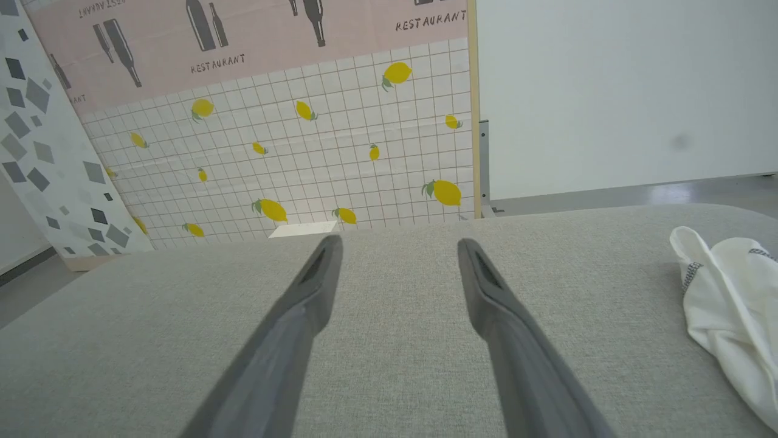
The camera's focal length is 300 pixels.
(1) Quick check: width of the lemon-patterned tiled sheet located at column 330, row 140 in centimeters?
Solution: 47.2 cm
